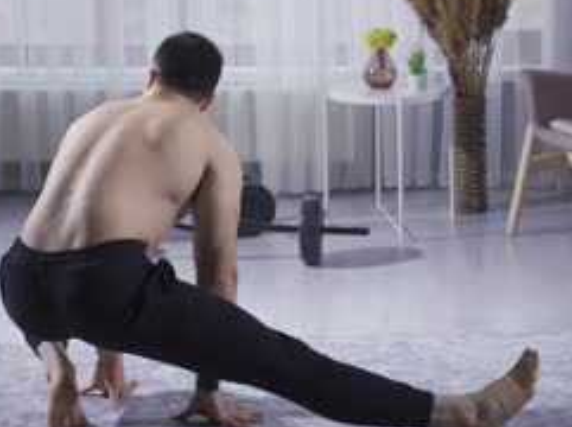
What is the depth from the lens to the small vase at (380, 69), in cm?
515.2
